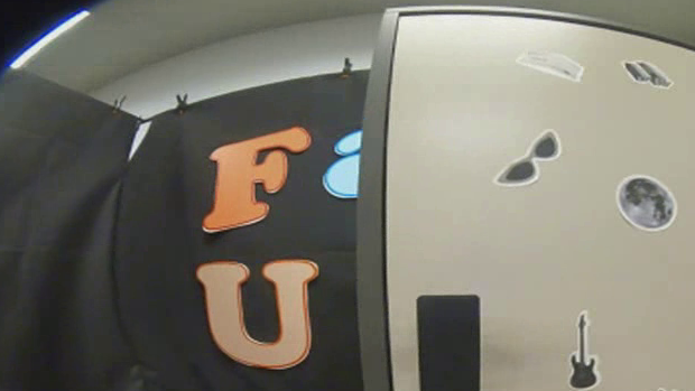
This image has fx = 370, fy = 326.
### How far away does the surface at (663, 112) sit from the point where this was shot?
(A) 96.0 cm
(B) 20.7 cm
(C) 44.6 cm
(B) 20.7 cm

### How far away does the surface at (311, 378) sit from the point where this was shot?
(A) 71.6 cm
(B) 35.7 cm
(A) 71.6 cm

### How far away does the surface at (457, 67) sit from the point where this was shot?
(A) 39.7 cm
(B) 26.7 cm
(B) 26.7 cm

### How far away does the surface at (562, 98) sit from the point where this was shot?
(A) 40.2 cm
(B) 69.0 cm
(C) 118.6 cm
(D) 23.4 cm
(D) 23.4 cm

### How far away does the surface at (337, 245) sit from the point where this was shot?
(A) 38.4 cm
(B) 18.5 cm
(C) 8.9 cm
(D) 79.8 cm
(D) 79.8 cm

### How far away does the surface at (218, 305) sit from the point where this was shot?
(A) 172.0 cm
(B) 38.9 cm
(C) 18.5 cm
(D) 81.8 cm
(D) 81.8 cm

### From where this photo was taken, how far away is the surface at (561, 210)?
(A) 10.1 cm
(B) 20.2 cm
(B) 20.2 cm

